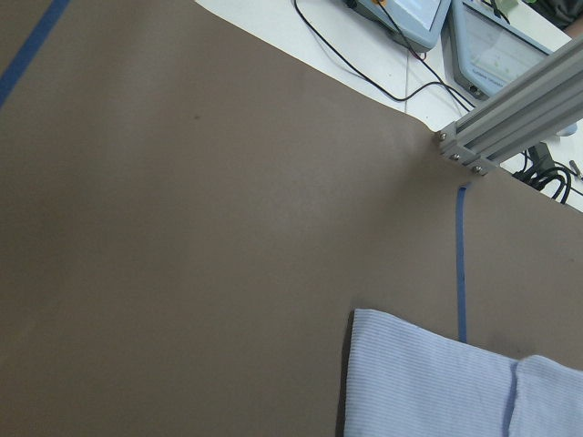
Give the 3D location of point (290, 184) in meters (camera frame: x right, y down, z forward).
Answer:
(-0.002, -0.030, 0.348)

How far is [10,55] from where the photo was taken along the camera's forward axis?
28.0 centimetres

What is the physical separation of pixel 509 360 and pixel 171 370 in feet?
0.988

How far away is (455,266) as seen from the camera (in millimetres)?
402

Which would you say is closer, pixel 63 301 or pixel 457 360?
pixel 63 301

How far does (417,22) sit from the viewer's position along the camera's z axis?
687 mm

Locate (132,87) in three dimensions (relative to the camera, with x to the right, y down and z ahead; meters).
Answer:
(-0.118, -0.099, 0.314)

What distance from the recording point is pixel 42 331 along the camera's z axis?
23.2 centimetres

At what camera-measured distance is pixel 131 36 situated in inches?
13.00

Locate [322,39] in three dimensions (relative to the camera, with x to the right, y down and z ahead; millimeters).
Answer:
(44, -261, 609)

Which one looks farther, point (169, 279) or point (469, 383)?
point (469, 383)

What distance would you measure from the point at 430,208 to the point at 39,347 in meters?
0.341

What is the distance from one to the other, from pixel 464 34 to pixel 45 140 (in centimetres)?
72.3

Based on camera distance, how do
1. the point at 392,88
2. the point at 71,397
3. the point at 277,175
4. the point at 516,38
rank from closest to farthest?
1. the point at 71,397
2. the point at 277,175
3. the point at 392,88
4. the point at 516,38

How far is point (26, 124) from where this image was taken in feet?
0.882

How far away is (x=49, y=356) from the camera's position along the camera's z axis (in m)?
0.229

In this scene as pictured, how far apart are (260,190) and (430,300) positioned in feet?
0.585

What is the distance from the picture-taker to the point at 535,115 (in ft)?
1.266

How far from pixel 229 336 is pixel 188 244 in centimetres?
6.7

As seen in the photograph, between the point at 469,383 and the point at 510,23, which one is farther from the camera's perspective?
the point at 510,23

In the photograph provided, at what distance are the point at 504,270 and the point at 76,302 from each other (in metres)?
0.391

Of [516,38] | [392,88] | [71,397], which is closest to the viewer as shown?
[71,397]

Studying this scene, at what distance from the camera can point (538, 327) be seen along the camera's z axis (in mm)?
426
